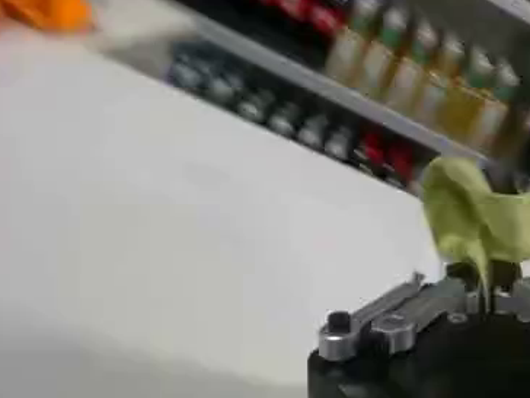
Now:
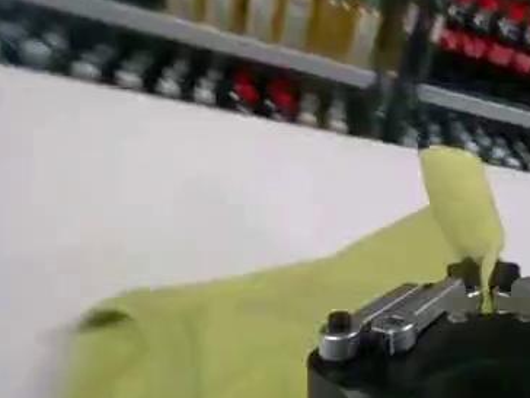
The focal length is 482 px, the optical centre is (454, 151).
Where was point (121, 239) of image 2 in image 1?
[304, 281]
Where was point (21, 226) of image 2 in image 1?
[239, 253]
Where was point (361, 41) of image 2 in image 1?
[483, 128]
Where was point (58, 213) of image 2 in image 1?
[263, 248]
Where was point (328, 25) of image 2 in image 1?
[456, 109]
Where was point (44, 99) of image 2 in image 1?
[253, 145]
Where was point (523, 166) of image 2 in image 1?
out of view
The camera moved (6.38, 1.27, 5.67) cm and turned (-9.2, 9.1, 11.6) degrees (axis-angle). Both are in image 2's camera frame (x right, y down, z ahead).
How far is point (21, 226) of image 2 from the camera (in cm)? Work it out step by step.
Match in image 1: (239, 253)
Lens distortion: small
With the camera's turn undone = (239, 253) rotated by (9.2, -9.1, -11.6) degrees = (167, 231)
Parallax in x = 167 - 21 = 146 px
Pixels from centre = 167 - 454 = -287 px
Depth = (focal length · move right - pixels from centre · move ahead) / parallax = (482 · 6.38 - (-287) · 5.67) / 146 = (3075.16 - (-1627.29)) / 146 = 4702.45 / 146 = 32.2 cm
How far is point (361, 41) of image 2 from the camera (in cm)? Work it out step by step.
Match in image 1: (483, 128)
Lens distortion: small
With the camera's turn undone = (483, 128) rotated by (9.2, -9.1, -11.6) degrees = (393, 52)
Parallax in x = 393 - 361 = 32 px
Pixels from centre = 393 - 454 = -61 px
Depth = (focal length · move right - pixels from centre · move ahead) / parallax = (482 · 6.38 - (-61) · 5.67) / 32 = (3075.16 - (-345.87)) / 32 = 3421.03 / 32 = 106.9 cm
